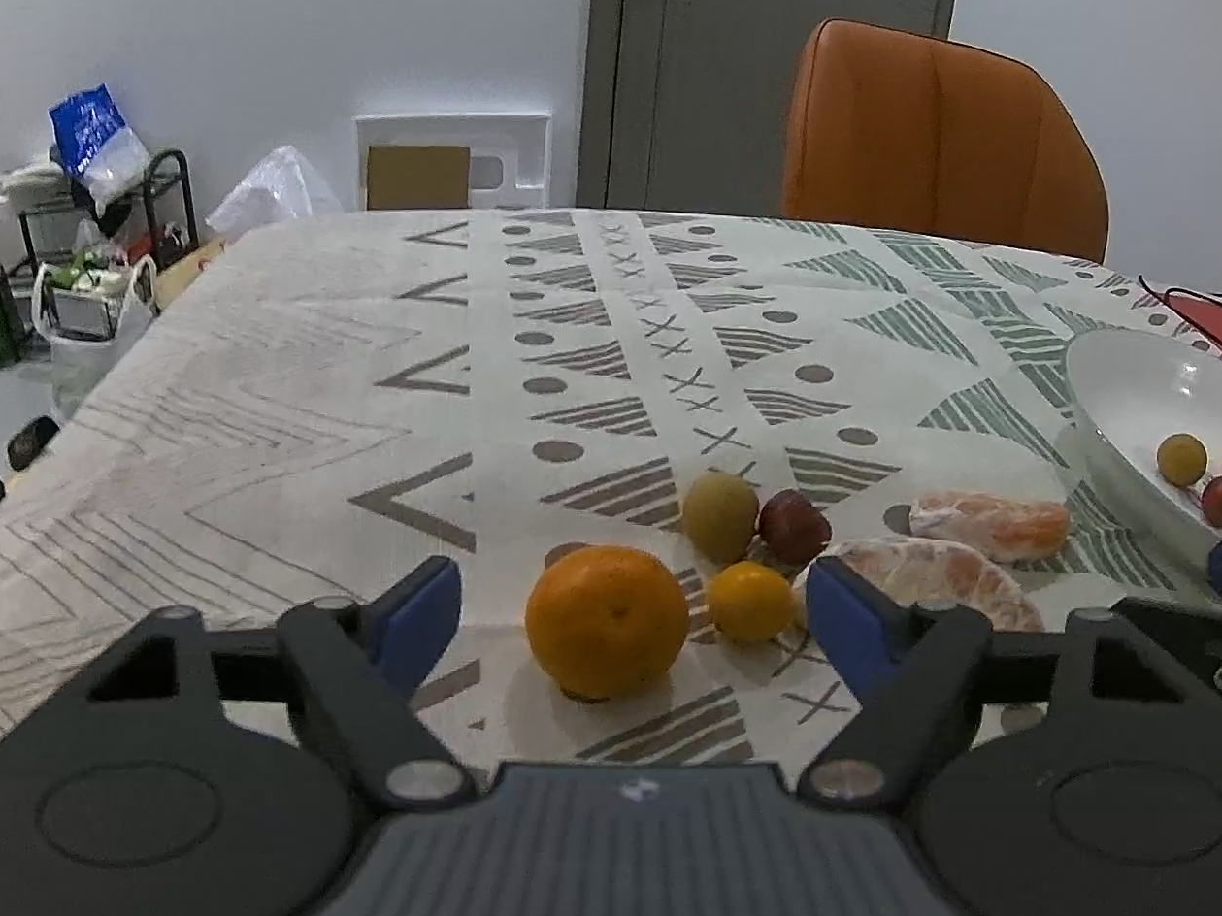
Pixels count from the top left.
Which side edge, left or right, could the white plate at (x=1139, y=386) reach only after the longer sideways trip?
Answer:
Left
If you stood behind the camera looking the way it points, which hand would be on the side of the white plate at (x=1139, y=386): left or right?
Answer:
Right
